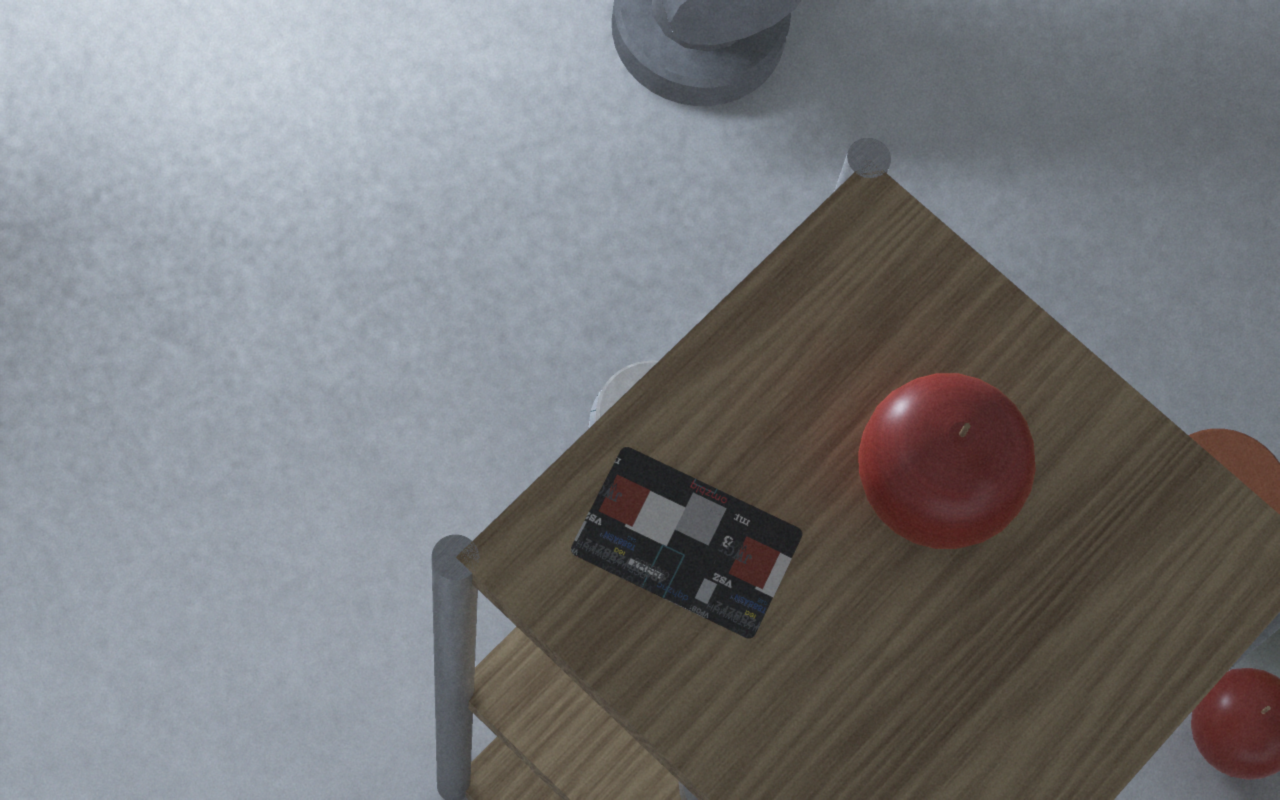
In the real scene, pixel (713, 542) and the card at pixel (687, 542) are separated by 11 millimetres, point to point.
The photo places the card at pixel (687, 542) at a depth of 1054 millimetres.
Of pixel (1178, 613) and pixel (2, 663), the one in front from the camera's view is pixel (1178, 613).
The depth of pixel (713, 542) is 1054 millimetres.
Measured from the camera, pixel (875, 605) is 1051 millimetres away.
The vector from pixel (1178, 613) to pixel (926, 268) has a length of 187 millimetres.
